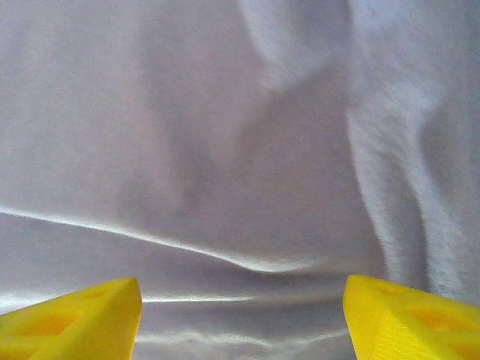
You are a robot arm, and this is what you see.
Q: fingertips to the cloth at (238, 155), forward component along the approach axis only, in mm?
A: ~41 mm
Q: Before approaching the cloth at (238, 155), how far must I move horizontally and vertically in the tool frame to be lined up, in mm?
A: left by 1 mm and up by 30 mm
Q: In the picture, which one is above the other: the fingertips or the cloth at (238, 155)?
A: the cloth at (238, 155)
